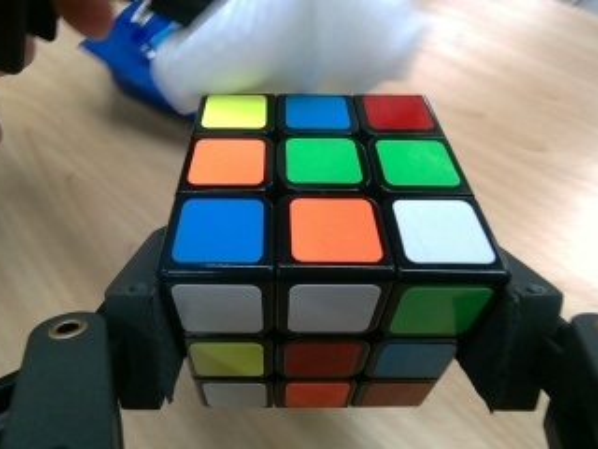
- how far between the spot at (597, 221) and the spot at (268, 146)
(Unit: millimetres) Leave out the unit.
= 208
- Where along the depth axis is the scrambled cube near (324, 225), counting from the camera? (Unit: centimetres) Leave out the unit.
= 7.4
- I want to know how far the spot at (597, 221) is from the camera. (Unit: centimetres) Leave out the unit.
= 21.8
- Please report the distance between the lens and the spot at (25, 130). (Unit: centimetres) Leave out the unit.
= 22.2
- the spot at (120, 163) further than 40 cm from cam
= no
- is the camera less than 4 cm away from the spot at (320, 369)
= no
